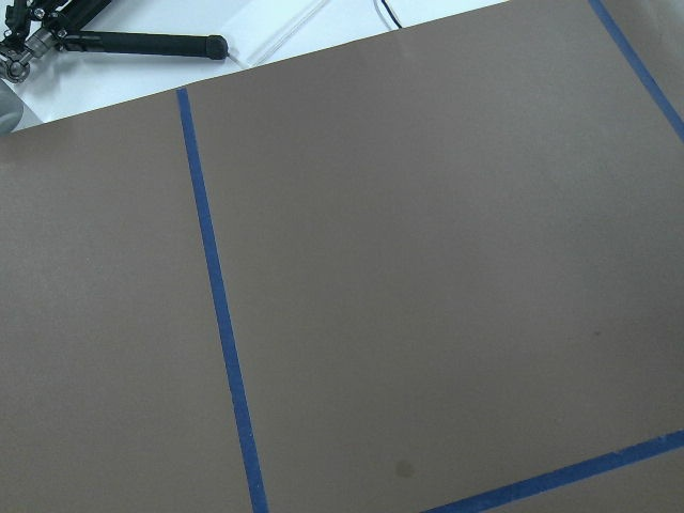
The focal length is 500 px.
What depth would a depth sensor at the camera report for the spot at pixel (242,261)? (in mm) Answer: The spot at pixel (242,261) has a depth from the camera of 398 mm.
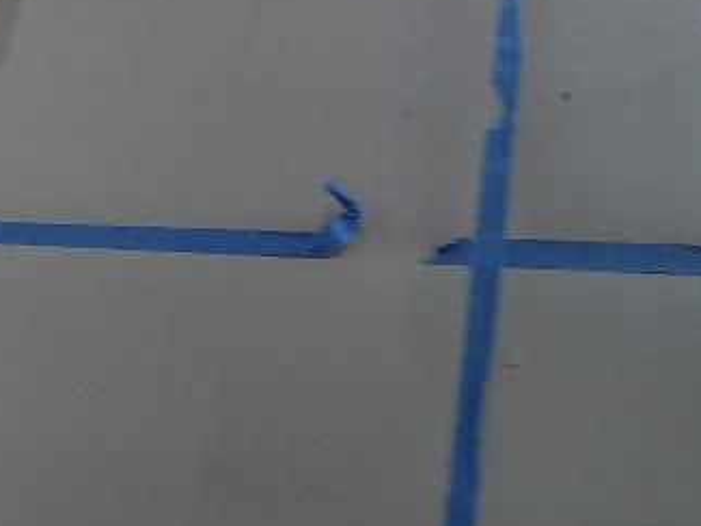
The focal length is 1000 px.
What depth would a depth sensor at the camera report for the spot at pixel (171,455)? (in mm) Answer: The spot at pixel (171,455) has a depth from the camera of 348 mm.
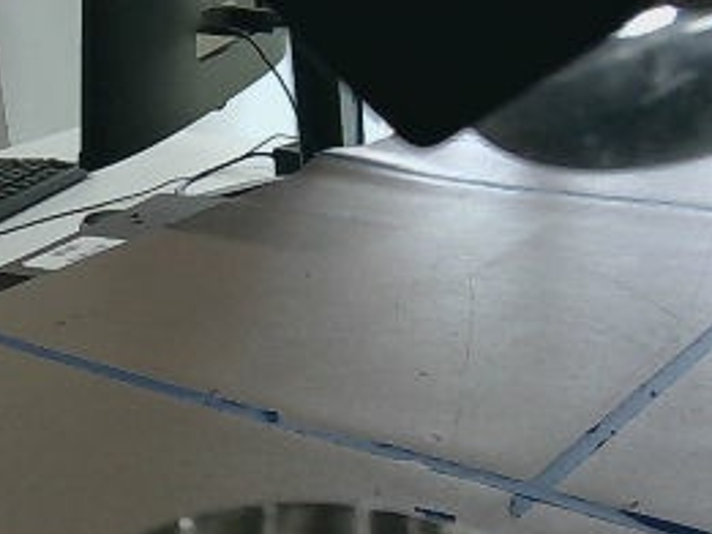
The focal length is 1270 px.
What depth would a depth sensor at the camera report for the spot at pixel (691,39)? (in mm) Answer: The spot at pixel (691,39) has a depth from the camera of 110 mm.
